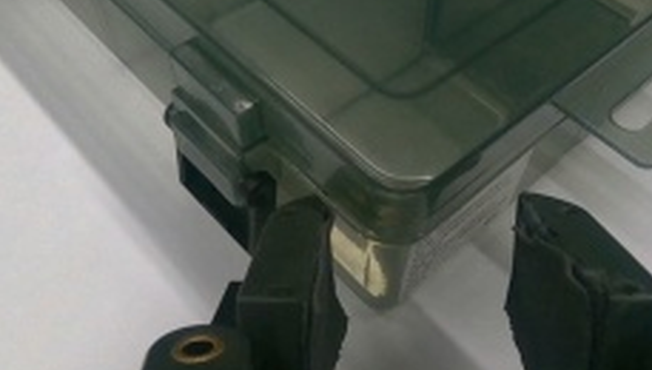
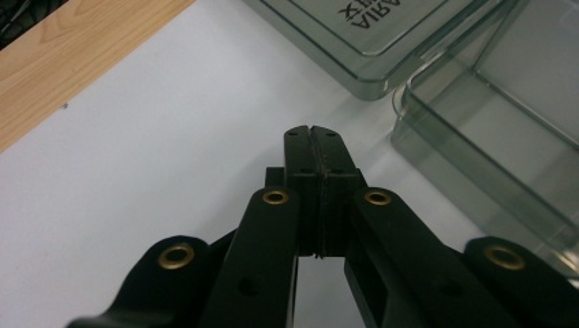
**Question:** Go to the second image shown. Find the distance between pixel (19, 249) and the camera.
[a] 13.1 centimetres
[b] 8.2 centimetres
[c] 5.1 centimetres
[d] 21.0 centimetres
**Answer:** a

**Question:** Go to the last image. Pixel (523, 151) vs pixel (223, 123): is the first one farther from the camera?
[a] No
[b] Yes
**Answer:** a

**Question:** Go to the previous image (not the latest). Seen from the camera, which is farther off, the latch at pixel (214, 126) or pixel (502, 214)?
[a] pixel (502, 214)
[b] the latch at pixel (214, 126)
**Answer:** a

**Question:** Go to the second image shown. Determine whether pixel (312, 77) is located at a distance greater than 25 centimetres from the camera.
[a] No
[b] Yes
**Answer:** a

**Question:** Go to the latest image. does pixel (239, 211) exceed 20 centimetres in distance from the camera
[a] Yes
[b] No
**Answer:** b

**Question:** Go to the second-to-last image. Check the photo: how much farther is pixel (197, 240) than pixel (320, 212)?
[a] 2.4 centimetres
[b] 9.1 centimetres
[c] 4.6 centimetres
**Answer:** c

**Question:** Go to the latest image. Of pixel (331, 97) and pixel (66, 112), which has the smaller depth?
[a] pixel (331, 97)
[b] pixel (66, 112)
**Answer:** a

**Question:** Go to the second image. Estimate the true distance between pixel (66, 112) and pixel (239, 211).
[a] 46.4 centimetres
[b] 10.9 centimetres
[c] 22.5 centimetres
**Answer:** b

